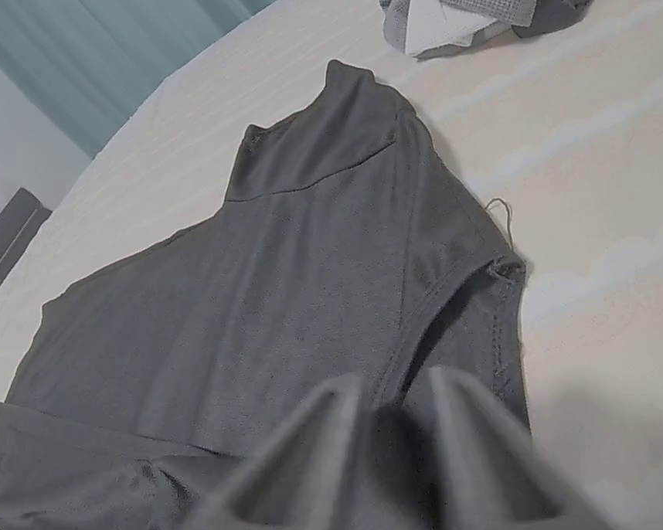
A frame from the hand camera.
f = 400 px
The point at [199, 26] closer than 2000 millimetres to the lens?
yes

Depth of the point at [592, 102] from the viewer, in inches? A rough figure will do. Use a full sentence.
In camera coordinates, the point at [592, 102] has a depth of 7 inches.

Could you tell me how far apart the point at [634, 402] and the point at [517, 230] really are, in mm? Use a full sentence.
Between the point at [634, 402] and the point at [517, 230], the distance is 85 millimetres.

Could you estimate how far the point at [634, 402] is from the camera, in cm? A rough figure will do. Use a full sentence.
Relative to the camera, the point at [634, 402] sits at a depth of 10 centimetres.

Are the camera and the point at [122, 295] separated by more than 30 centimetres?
yes

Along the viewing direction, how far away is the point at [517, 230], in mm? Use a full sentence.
Looking through the camera, the point at [517, 230] is about 163 millimetres away.

